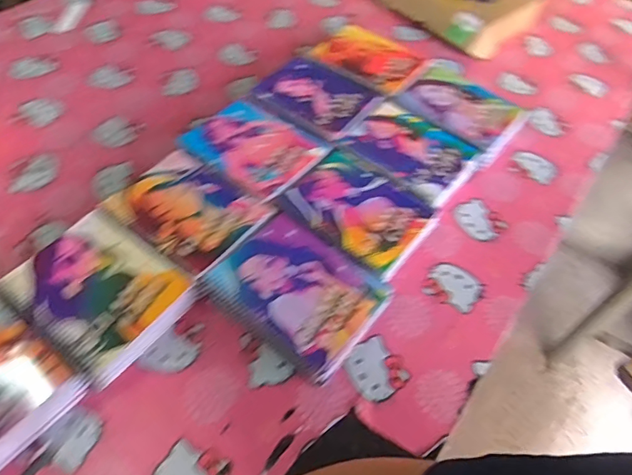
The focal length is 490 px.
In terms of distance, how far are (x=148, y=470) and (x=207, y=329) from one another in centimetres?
17.8

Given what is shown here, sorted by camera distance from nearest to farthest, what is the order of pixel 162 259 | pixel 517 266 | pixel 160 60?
pixel 162 259
pixel 517 266
pixel 160 60

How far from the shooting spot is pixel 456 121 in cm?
87.9

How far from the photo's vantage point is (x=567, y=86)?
3.564ft

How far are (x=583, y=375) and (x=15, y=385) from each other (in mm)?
1708

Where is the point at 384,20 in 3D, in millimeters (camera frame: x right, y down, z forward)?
(169, -532, 1184)

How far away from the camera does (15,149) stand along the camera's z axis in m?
0.85

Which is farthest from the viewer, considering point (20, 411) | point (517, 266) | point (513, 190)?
point (513, 190)

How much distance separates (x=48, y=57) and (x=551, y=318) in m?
1.72

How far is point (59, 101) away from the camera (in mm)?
941

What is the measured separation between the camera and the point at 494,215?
0.83 meters

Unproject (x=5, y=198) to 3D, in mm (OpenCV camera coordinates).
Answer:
(-497, -63, 785)

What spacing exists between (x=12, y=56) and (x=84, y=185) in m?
0.42

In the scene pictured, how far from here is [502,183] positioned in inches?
34.52

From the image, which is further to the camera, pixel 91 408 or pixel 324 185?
pixel 324 185

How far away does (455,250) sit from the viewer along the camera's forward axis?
0.77 meters

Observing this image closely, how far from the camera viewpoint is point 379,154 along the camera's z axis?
2.690 ft

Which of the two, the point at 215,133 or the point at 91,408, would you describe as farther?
the point at 215,133

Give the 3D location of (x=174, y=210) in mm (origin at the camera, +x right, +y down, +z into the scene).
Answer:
(-206, -40, 713)

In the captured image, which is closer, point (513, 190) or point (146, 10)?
point (513, 190)

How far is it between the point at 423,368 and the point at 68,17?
107.0 cm

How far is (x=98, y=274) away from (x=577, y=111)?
98.2 centimetres

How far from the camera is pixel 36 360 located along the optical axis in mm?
575
